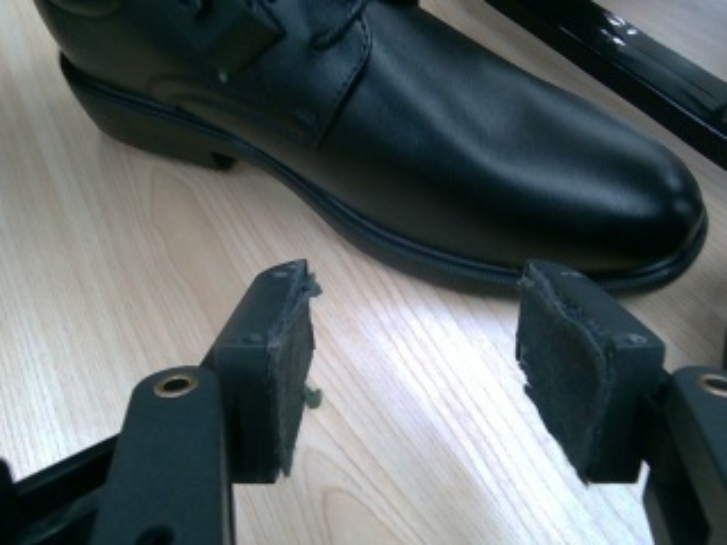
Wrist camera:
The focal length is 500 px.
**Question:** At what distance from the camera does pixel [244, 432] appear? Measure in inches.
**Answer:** Measured from the camera, pixel [244, 432] is 2.8 in away.

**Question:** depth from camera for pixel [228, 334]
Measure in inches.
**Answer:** The depth of pixel [228, 334] is 2.9 in.

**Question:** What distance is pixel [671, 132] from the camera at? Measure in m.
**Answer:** From the lens, pixel [671, 132] is about 0.221 m away.

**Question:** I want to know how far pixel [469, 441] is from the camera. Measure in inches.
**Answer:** From the viewpoint of this photo, pixel [469, 441] is 6.6 in away.

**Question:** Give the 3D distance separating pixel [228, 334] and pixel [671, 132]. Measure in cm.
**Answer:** The estimated distance from pixel [671, 132] to pixel [228, 334] is 23.1 cm.

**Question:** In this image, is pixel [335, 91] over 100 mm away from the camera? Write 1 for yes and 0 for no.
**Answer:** 1

